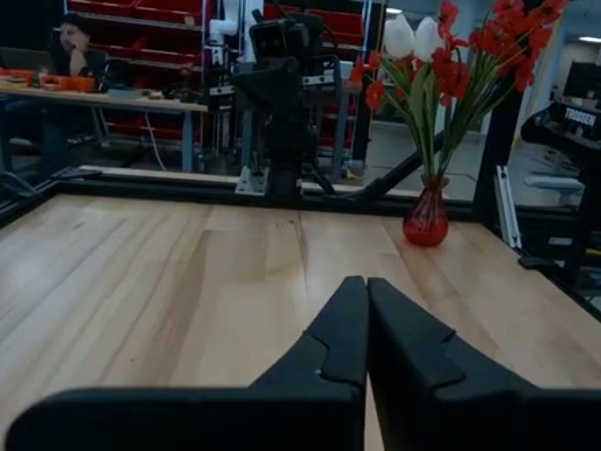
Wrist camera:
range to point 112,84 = 302.6 cm.
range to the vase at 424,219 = 65.1 cm.
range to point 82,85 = 279.0 cm.
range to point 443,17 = 45.8 cm.
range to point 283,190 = 76.3 cm.
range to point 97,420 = 3.7 cm.
